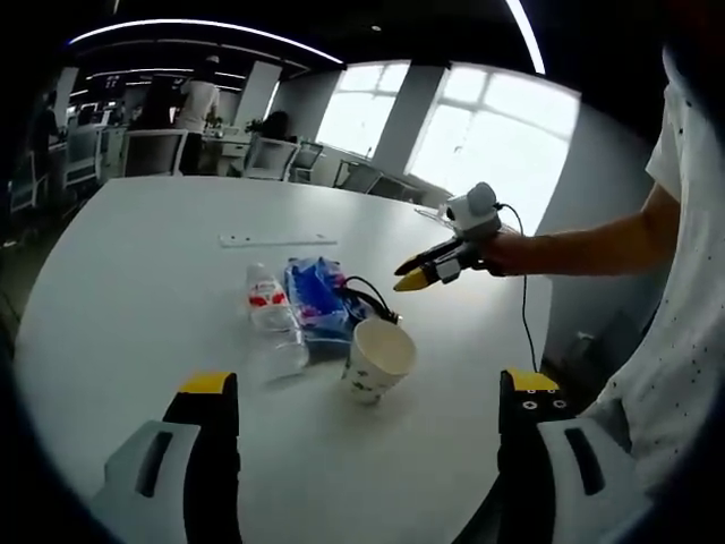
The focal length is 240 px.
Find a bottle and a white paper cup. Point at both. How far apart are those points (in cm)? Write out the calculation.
Bottle: pixel (280, 350), depth ≈ 22.9 cm
White paper cup: pixel (381, 359), depth ≈ 21.6 cm
Difference in the image plane ≈ 10.4 cm
Depth difference = 22.9 - 21.6 = 1.3 cm
Total distance = sqrt(difference in the image plane^2 + depth difference^2) = sqrt(10.4^2 + 1.3^2) = 10.5 cm
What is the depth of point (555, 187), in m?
1.65
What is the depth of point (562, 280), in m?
1.72
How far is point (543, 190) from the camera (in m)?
1.80
